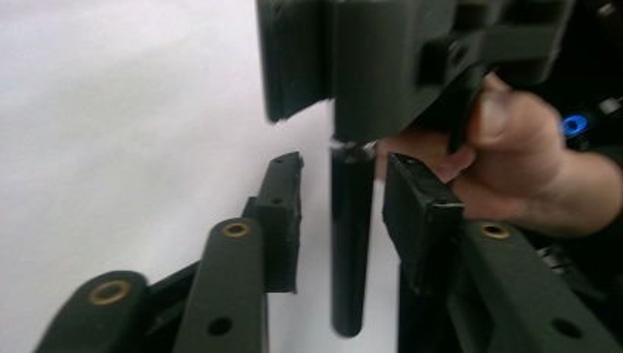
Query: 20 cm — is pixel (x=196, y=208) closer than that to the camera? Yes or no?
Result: Yes.
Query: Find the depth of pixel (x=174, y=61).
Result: 21.4 cm.
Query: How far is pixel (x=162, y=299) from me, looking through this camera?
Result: 6.5 cm.
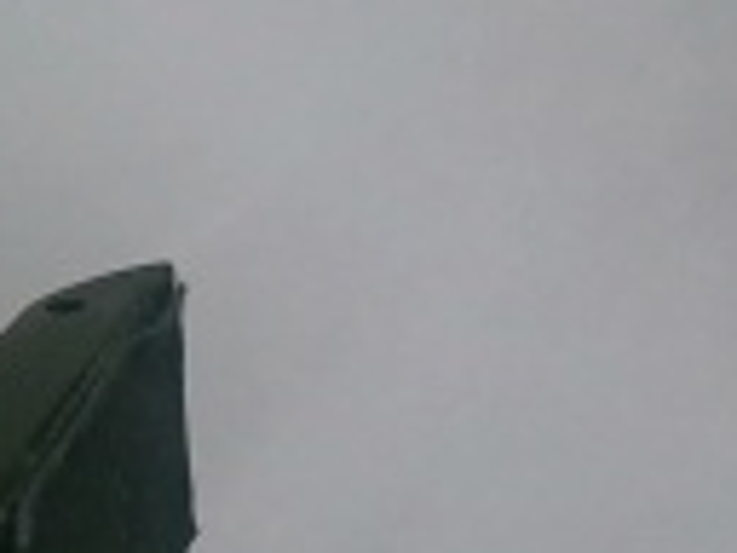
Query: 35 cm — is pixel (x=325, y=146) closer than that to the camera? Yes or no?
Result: Yes.
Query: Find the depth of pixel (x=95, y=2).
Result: 24.2 cm.
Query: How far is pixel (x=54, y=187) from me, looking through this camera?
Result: 21.8 cm.
